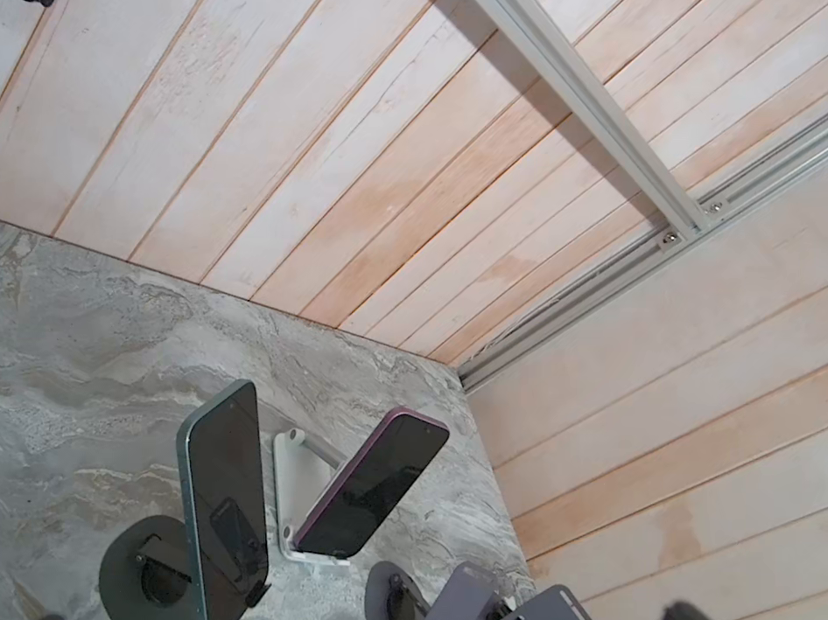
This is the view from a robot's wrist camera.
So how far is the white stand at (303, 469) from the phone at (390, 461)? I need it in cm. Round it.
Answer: about 11 cm
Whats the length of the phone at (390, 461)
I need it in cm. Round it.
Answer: about 15 cm
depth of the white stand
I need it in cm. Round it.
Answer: about 55 cm
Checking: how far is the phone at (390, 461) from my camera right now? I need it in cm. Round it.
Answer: about 48 cm
